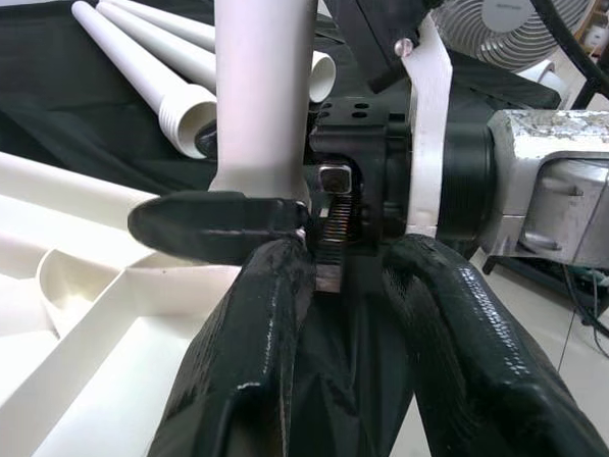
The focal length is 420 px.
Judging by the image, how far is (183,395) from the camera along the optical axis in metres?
0.060

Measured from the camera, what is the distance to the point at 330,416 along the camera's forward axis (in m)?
0.167

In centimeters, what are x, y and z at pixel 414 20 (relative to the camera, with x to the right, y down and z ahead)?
(2.8, -5.3, 10.4)

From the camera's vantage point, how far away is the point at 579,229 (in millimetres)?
123

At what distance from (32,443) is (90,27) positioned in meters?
0.502

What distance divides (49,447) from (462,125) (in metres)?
0.164

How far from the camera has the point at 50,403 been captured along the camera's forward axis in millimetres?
135

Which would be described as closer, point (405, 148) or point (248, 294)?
point (248, 294)

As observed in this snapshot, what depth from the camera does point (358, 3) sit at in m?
0.107

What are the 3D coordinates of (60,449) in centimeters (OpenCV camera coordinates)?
(-7.4, 6.7, 12.8)

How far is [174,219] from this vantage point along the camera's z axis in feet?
0.424

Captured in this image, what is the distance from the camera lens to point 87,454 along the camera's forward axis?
12.7 centimetres

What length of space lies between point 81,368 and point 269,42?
12.6 centimetres

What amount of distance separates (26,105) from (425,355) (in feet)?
1.301

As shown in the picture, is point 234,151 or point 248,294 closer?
point 248,294

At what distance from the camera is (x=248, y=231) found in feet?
0.404

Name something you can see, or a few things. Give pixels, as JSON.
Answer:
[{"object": "fan", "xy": [501, 19]}]
